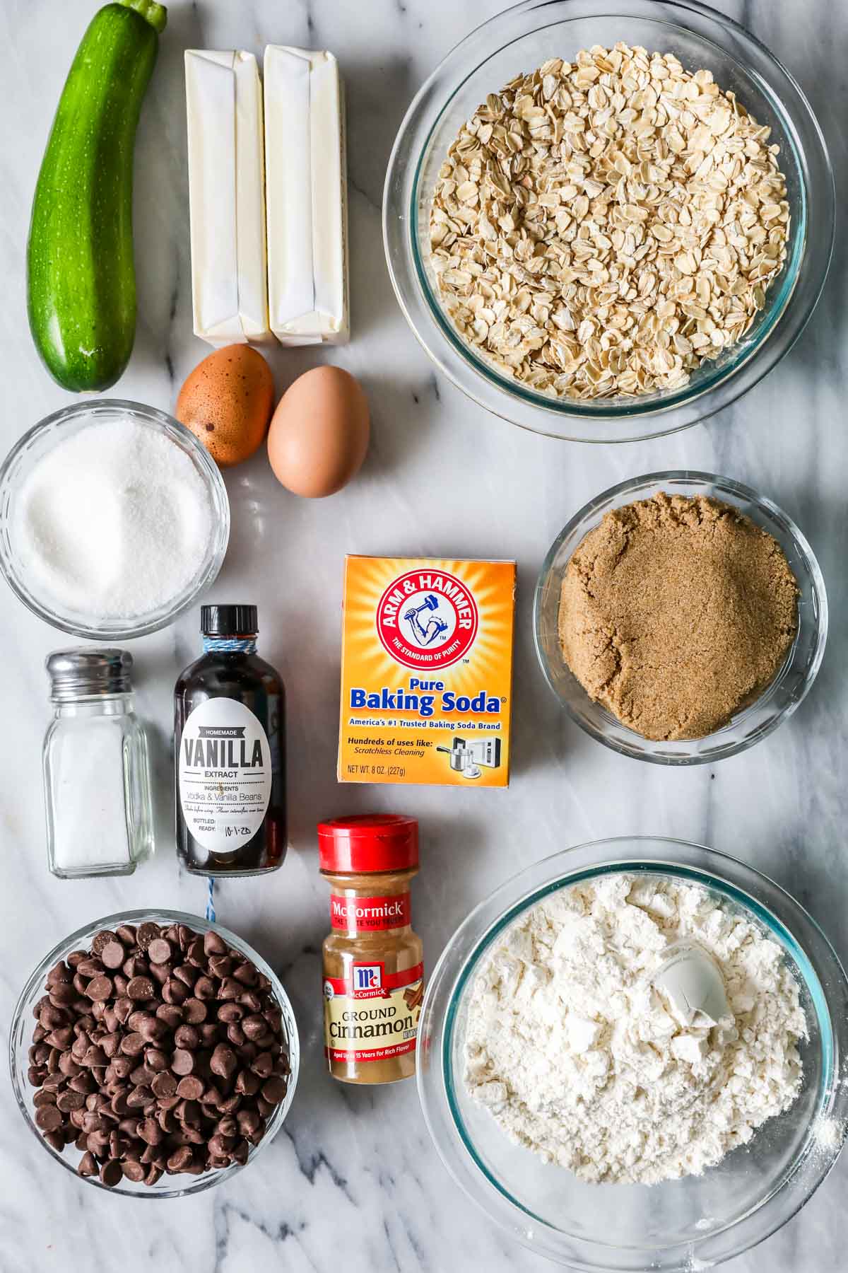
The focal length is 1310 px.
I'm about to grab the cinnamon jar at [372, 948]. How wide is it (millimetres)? 39 mm
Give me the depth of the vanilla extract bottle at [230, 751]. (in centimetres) 52.5 cm
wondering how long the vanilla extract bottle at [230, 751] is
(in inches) 4.2 in
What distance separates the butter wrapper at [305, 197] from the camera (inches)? 21.0 in
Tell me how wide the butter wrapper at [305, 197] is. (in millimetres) 32 mm
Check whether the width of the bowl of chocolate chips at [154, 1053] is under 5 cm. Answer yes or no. no
